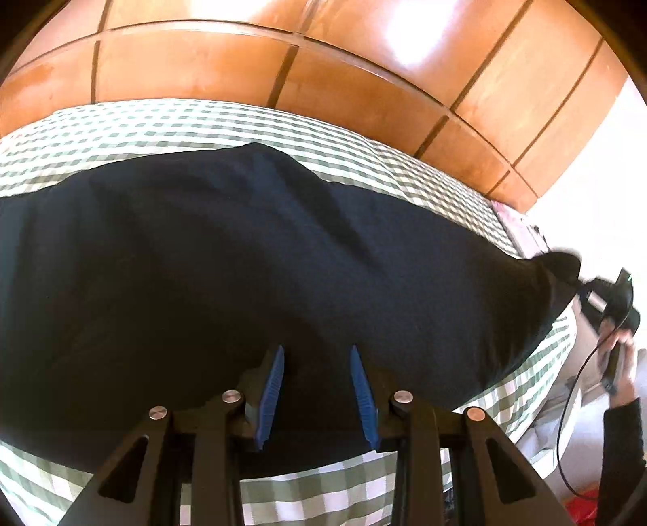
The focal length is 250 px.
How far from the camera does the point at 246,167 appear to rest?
0.603 feet

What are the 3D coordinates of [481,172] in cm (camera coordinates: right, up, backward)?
(51.0, 33.4, -61.2)

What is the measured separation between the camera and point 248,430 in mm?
64

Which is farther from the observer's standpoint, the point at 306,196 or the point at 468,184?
the point at 468,184

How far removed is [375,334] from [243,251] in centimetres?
10.0

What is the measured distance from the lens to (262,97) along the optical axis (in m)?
0.376

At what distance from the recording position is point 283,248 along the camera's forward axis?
16.1 centimetres

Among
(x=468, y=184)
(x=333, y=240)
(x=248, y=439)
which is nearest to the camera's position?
(x=248, y=439)

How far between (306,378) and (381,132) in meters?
0.552

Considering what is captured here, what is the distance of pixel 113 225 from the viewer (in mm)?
123

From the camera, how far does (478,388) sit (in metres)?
0.164

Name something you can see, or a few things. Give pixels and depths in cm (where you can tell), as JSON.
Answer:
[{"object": "green-and-white checked bed", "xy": [170, 130], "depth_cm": 23.9}, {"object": "black cable", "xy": [565, 409]}, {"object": "wooden panelled wardrobe", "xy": [323, 69], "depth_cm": 34.4}]

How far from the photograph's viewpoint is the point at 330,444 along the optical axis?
4.36 inches

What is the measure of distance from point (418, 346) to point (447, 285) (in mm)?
70

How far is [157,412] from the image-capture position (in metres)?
0.062

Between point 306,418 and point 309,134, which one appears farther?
point 309,134

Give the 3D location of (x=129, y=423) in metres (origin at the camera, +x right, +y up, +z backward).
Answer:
(-0.092, -0.070, -0.078)

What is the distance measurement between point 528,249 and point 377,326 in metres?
0.636
